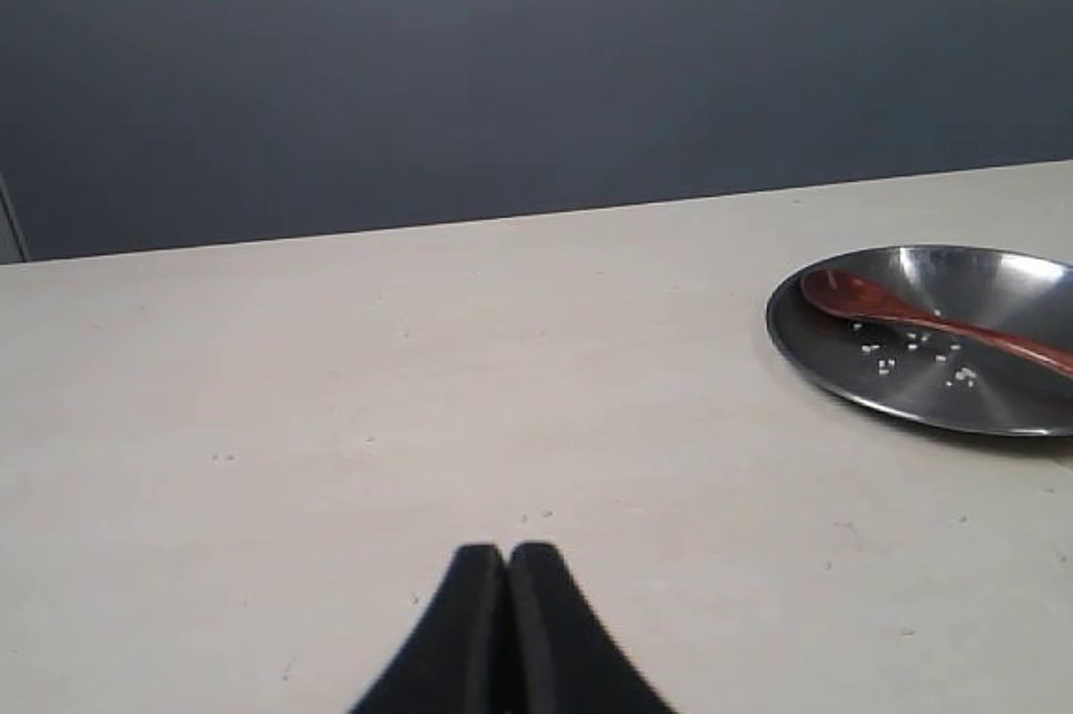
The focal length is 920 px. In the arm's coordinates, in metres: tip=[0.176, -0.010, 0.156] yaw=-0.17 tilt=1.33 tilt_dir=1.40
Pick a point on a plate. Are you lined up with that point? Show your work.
Plate: at (1006, 388)
Going straight down, the gripper lands: below the image
Gap right in the image ≈ 0.255 m
Gap up in the image ≈ 0.301 m
Image right, in the arm's axes = (cos(yaw), sin(yaw)) = (cos(-0.17), sin(-0.17)) = (0.986, -0.169)
Image up, in the arm's axes = (-sin(yaw), cos(yaw)) = (0.169, 0.986)
Move = gap right * image right + gap up * image up = 0.255 * (0.986, -0.169) + 0.301 * (0.169, 0.986) = (0.302, 0.254) m
New position = tip + move = (0.176, -0.010) + (0.302, 0.254) = (0.478, 0.244) m
Distance to move = sqrt(0.302^2 + 0.254^2) = 0.395 m
Lined up (within 0.02 m)? 0.395 >= 0.02, so no
